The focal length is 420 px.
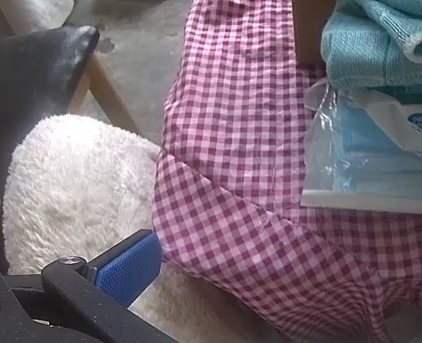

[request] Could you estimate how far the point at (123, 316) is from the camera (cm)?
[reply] 7.9 cm.
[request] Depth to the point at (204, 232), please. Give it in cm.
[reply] 23.3 cm.
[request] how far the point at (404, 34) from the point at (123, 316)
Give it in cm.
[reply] 13.7 cm.
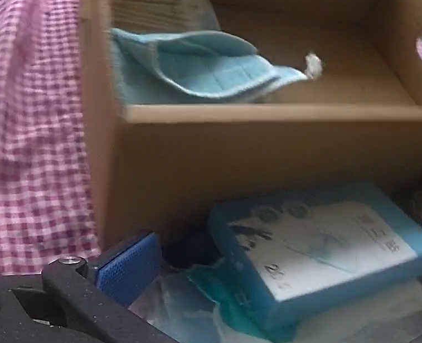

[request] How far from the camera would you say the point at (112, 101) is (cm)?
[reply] 15.9 cm.
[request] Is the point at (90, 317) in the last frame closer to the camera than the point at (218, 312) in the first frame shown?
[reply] Yes.
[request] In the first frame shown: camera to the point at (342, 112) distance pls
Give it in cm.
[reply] 22.3 cm.
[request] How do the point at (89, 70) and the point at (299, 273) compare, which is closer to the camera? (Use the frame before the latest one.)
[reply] The point at (299, 273).
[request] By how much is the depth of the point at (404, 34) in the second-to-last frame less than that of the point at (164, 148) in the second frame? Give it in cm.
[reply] 2.5 cm.
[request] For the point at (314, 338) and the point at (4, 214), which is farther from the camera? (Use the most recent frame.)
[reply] The point at (4, 214).
